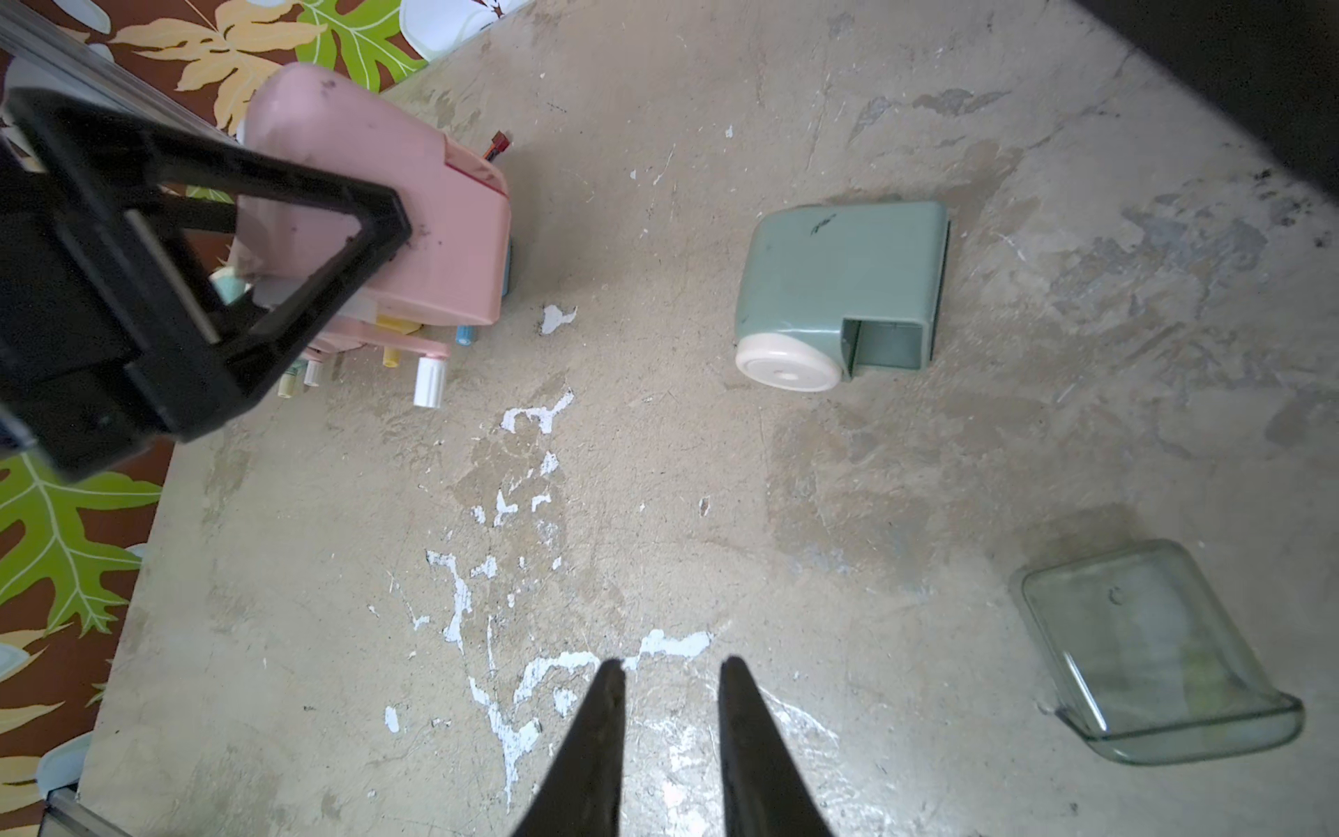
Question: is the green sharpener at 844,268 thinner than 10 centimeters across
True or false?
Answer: true

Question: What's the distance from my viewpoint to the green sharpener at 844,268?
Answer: 18.9 centimeters

